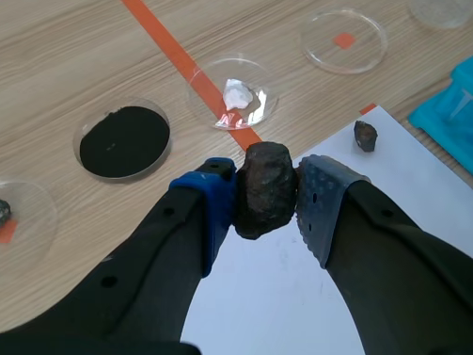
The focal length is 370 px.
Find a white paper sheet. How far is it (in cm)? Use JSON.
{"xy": [271, 327], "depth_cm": 26.5}
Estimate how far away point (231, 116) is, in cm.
35.4
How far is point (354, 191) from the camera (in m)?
0.110
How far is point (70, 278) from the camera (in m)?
0.285
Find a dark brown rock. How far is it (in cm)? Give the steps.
Location: (266, 181)
Edge pixels: (263, 233), (270, 142)
Apparent size = √((270 − 263)² + (233 − 142)²) = 91 px
Physical size ≈ 3.5 cm
Depth = focal length × physical size ÷ apparent size = 370 × 3.5 ÷ 91 = 14.2 cm
